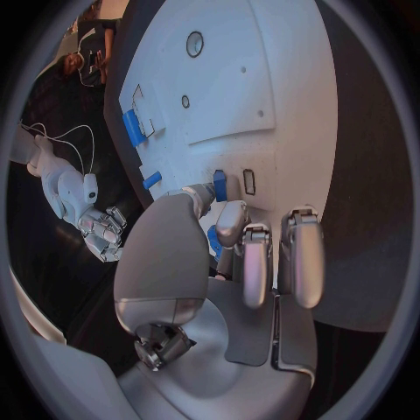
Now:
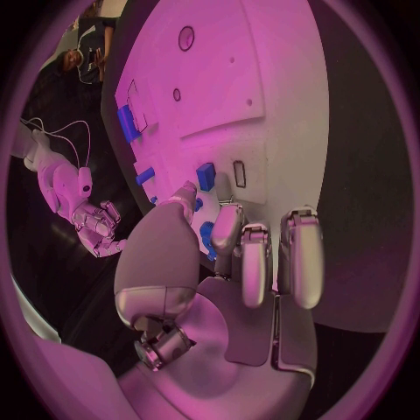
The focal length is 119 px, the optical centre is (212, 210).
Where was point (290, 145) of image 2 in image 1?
[298, 156]
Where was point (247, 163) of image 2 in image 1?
[256, 172]
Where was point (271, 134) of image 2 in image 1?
[281, 145]
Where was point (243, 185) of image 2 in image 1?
[252, 193]
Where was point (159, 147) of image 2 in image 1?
[166, 152]
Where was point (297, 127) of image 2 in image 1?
[306, 139]
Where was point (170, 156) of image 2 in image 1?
[177, 161]
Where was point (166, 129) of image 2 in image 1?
[174, 134]
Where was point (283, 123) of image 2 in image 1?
[293, 135]
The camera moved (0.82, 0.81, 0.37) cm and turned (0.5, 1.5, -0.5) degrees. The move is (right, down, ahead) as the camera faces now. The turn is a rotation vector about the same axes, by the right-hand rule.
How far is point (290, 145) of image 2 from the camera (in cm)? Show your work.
Match in image 1: (298, 156)
Lens distortion: too large to triangulate
Estimated depth ~ 8.6 cm
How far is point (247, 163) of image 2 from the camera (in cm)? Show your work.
Match in image 1: (256, 172)
Lens distortion: too large to triangulate
Estimated depth ~ 11.5 cm
